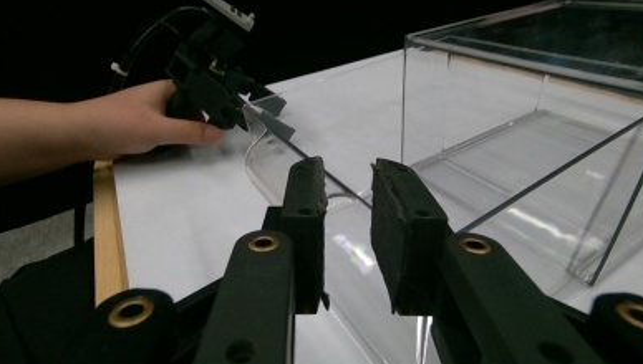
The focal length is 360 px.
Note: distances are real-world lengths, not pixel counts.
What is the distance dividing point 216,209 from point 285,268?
246 mm

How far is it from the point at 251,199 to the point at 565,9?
1.017 ft

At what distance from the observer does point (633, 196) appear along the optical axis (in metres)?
0.16

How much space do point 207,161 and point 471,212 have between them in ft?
0.82

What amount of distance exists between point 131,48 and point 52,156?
0.429 feet

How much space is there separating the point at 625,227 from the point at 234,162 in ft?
0.98

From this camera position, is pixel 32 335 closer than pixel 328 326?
No

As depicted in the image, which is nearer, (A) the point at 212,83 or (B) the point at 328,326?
(B) the point at 328,326

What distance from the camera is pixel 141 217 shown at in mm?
295

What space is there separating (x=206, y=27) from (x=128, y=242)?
197mm

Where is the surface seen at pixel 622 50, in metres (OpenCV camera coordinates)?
(0.244, -0.107, 0.290)

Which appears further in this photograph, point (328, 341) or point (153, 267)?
point (153, 267)

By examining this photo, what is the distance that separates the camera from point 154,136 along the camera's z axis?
334 millimetres

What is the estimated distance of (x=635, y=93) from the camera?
0.487 feet

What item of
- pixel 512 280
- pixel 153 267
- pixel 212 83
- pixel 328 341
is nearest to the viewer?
pixel 512 280

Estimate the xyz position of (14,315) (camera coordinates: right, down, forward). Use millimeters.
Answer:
(-232, 101, 270)

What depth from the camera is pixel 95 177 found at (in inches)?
15.30

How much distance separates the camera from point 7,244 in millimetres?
1284

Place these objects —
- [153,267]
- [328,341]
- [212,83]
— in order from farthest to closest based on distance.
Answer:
[212,83] → [153,267] → [328,341]

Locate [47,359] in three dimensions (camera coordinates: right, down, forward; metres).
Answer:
(-0.179, 0.117, 0.234)

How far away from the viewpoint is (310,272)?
3.10 inches

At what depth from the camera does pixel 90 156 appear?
1.126 feet

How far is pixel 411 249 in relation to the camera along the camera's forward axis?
76 mm
